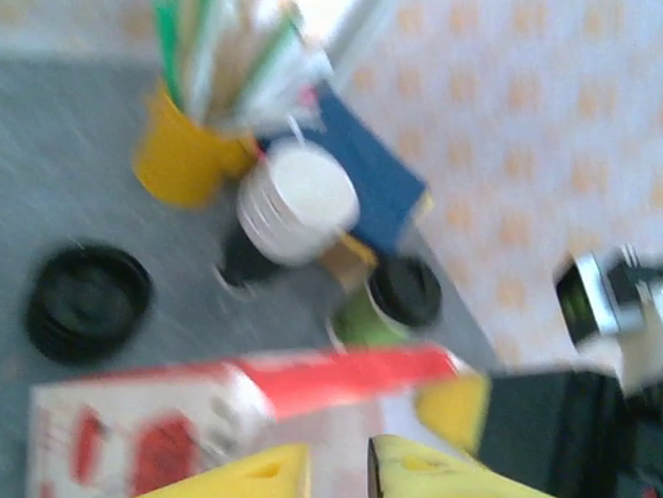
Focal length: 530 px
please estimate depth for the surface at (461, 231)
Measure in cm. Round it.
81
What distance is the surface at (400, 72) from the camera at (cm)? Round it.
84
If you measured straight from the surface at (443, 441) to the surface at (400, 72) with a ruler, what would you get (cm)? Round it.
71
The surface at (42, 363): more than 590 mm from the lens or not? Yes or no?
no
